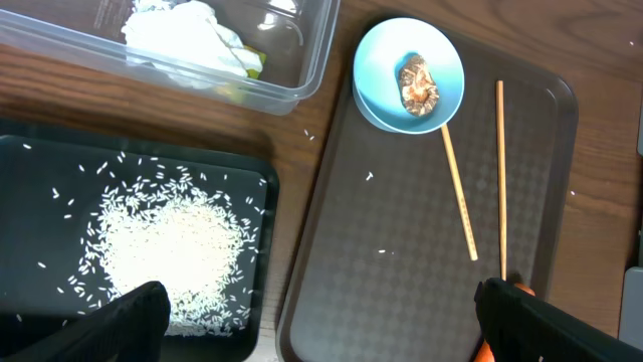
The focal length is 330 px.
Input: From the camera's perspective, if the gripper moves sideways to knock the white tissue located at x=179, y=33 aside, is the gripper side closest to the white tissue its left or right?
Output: left
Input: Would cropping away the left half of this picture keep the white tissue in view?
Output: no
